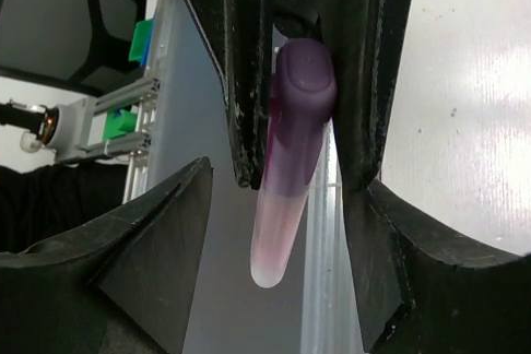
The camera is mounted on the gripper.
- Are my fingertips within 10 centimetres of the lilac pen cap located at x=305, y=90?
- yes
